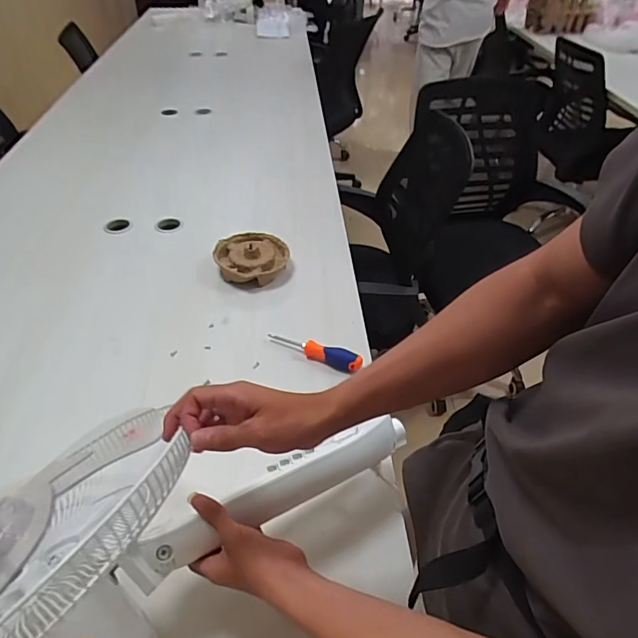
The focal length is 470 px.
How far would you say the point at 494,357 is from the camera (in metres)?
0.431

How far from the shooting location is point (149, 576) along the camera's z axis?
47.0cm

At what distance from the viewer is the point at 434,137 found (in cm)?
149.3

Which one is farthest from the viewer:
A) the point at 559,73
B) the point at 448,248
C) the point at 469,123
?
the point at 559,73

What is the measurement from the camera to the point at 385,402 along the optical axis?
440mm

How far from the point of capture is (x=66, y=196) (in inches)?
56.72

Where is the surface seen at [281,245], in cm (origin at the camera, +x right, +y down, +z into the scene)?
(-8.3, -16.2, 107.7)

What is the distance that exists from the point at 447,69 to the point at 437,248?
1.090 m

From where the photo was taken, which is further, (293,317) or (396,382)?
(293,317)

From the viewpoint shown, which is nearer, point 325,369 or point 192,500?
point 192,500

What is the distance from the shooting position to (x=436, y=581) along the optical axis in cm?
39.0

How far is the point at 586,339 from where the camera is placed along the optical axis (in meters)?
0.334

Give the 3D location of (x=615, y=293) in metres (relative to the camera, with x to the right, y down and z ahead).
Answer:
(0.209, -0.017, 0.338)

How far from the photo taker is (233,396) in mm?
413

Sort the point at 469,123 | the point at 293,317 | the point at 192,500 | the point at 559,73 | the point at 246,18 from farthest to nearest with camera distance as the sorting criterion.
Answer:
the point at 246,18, the point at 559,73, the point at 469,123, the point at 293,317, the point at 192,500

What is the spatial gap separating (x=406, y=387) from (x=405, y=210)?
114.0 centimetres

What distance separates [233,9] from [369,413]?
258.4 centimetres

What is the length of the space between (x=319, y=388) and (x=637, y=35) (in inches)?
93.78

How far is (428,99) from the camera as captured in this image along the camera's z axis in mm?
1405

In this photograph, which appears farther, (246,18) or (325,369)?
(246,18)

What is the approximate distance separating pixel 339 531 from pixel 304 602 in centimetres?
22.2

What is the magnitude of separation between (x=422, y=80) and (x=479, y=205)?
931 mm

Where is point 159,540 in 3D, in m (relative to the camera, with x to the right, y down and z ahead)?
(-0.162, 0.226, 0.468)
